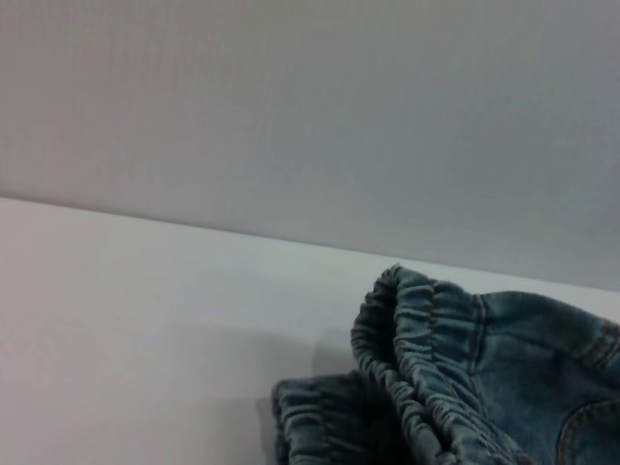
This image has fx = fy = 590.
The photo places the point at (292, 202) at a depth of 347 millimetres.
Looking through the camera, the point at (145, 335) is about 273 millimetres away.
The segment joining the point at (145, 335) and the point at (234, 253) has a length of 79 millimetres.
